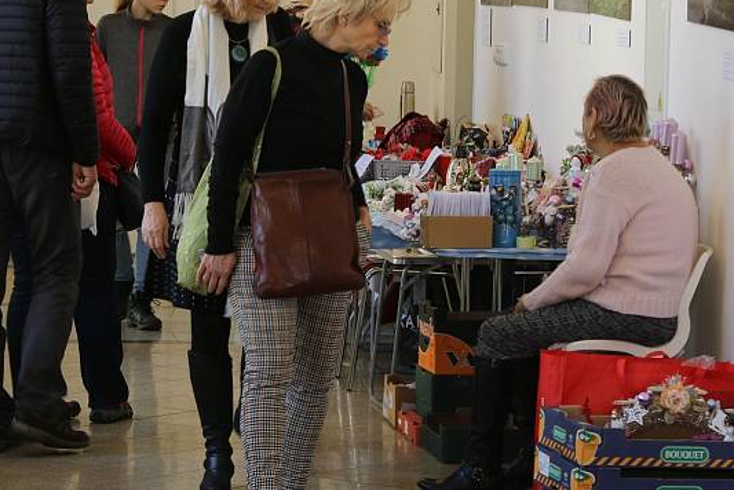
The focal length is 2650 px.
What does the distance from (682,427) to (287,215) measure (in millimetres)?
1367

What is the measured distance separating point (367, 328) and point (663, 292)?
406cm

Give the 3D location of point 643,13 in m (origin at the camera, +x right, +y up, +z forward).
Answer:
(1.00, 0.84, 9.64)

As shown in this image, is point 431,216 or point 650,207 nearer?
point 650,207

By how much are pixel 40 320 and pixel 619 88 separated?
206cm

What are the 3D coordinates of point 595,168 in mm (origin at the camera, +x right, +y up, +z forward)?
(681, 228, 7920)

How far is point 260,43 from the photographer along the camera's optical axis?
306 inches

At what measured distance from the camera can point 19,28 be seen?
8.20m

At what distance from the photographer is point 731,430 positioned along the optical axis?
292 inches

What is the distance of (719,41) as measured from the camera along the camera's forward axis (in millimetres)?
8249

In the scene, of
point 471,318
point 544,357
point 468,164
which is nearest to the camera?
point 544,357

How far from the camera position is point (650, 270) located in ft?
25.6

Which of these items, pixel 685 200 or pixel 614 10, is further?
pixel 614 10

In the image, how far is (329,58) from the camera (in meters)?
6.96

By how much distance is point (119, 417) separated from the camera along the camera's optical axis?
9.54 m

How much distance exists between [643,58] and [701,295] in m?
1.43

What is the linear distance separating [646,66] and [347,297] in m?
2.66

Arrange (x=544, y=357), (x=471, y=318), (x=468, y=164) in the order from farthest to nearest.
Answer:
(x=468, y=164) → (x=471, y=318) → (x=544, y=357)

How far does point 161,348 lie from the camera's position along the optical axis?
11.9 m

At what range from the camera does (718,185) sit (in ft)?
27.1

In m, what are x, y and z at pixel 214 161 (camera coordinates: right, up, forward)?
(-0.40, 0.22, 6.95)

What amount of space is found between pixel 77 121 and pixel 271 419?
168 cm
